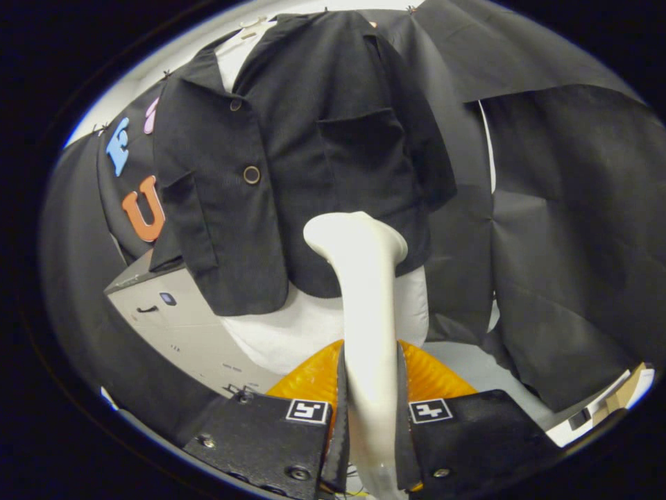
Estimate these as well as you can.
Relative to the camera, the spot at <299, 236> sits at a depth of 0.26 m.
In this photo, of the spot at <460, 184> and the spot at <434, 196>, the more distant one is the spot at <460, 184>.
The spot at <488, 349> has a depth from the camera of 0.93 m.
